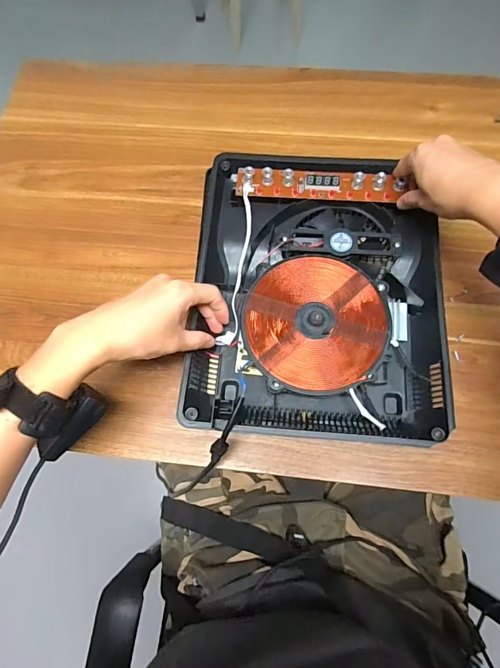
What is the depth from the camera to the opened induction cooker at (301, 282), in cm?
47.0
